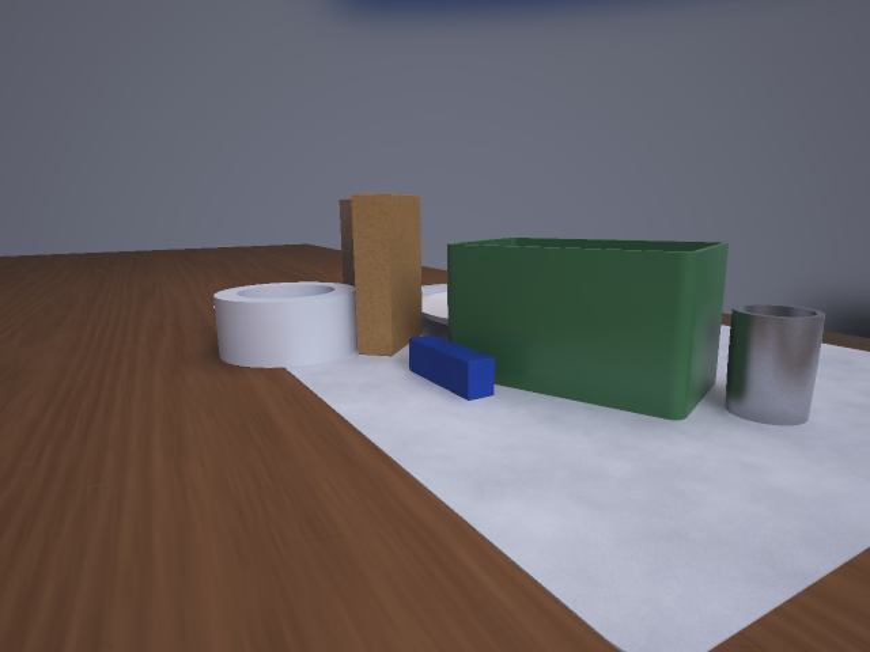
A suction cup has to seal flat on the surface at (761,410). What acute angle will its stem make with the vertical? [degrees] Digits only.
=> 88
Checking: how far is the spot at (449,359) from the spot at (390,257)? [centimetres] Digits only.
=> 11.1
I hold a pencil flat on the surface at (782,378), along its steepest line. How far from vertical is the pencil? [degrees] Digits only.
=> 1
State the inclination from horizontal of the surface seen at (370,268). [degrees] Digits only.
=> 90
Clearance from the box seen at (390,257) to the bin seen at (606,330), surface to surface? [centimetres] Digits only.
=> 5.9
